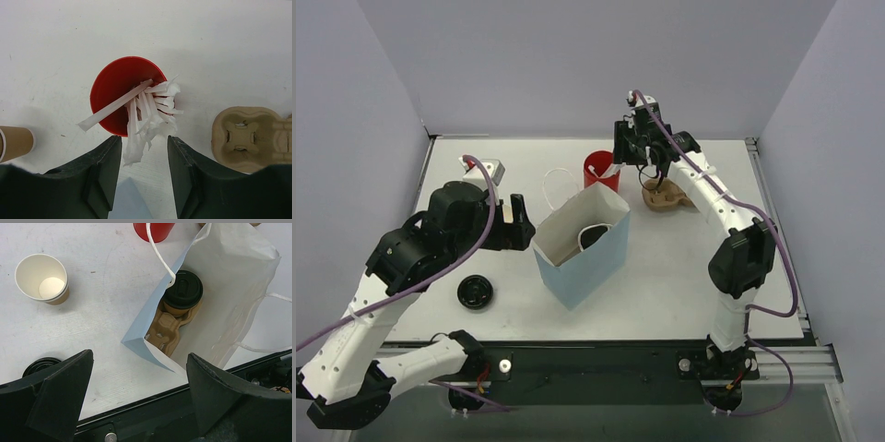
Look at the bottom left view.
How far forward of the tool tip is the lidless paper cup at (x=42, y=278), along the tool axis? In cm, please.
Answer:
26.2
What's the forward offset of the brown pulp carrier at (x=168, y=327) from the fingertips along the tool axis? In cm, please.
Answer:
20.8
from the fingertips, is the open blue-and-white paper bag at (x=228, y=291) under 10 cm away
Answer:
No.
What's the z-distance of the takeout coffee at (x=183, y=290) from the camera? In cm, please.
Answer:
36.7
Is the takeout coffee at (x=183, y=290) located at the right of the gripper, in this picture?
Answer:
Yes.
